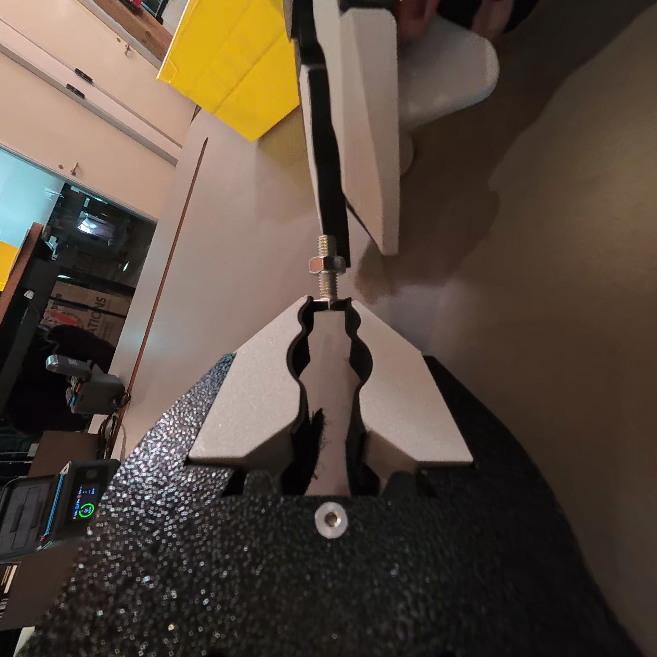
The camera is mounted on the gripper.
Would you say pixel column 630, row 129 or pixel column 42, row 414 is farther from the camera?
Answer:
pixel column 42, row 414
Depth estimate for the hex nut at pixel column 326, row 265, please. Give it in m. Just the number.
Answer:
0.134
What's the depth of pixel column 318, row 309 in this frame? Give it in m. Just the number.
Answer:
0.136
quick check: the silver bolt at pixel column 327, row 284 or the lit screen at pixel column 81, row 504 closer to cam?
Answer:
silver bolt
